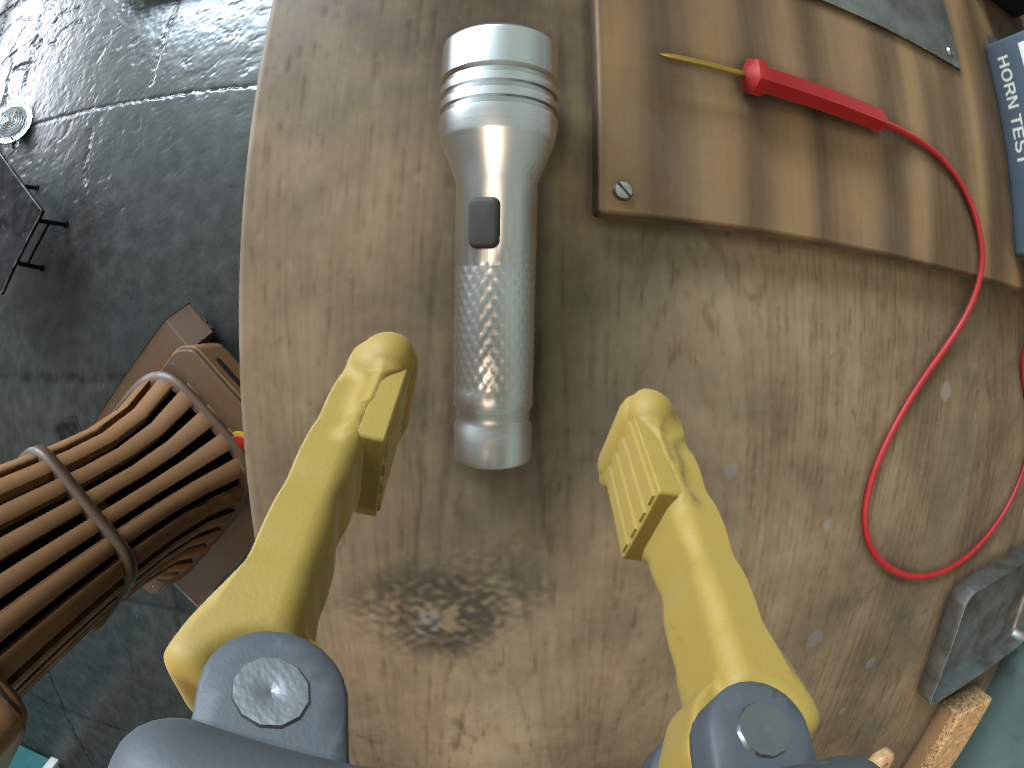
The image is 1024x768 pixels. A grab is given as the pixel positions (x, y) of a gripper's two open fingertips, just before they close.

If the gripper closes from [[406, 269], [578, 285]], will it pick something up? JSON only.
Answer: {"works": true}

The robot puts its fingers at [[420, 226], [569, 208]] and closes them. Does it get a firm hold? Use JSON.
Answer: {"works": true}

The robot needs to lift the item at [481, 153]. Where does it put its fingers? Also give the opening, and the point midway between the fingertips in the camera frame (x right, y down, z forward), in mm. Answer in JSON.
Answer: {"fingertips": [[428, 254], [558, 256]], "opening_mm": 51, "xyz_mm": [-7, -50, 194]}

